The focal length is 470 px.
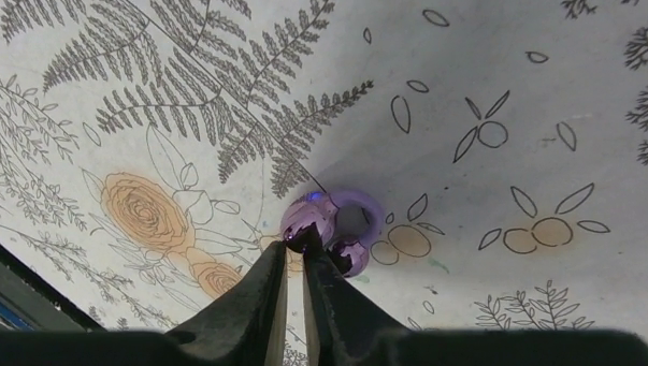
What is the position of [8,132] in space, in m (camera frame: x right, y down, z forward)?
(-0.121, -0.019, 0.170)

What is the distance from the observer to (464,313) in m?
0.147

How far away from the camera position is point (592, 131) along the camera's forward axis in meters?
0.100

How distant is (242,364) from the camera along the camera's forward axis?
0.072 metres

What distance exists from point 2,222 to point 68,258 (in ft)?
0.125

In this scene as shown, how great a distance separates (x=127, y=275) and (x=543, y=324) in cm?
16.7

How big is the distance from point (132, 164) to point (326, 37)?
3.44 inches

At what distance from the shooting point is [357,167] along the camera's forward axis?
0.126 metres

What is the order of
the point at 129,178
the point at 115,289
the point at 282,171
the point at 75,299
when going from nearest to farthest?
the point at 282,171 → the point at 129,178 → the point at 115,289 → the point at 75,299

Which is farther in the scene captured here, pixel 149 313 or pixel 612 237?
pixel 149 313

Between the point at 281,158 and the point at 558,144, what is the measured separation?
7.0cm

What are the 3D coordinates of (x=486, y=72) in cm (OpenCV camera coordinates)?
(3.4, -2.3, 10.0)

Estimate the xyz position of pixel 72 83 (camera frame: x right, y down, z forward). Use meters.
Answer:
(-0.079, -0.032, 0.142)

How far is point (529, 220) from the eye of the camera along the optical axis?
0.119 meters

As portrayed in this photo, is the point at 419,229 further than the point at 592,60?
Yes

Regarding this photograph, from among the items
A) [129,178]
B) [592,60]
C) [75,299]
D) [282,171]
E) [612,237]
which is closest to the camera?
[592,60]

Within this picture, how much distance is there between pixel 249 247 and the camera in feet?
0.534

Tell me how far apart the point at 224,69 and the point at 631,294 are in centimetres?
12.0

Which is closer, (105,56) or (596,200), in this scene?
(596,200)

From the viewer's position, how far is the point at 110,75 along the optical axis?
0.135m

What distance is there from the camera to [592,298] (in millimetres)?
127

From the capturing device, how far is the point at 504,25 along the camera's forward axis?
0.307ft
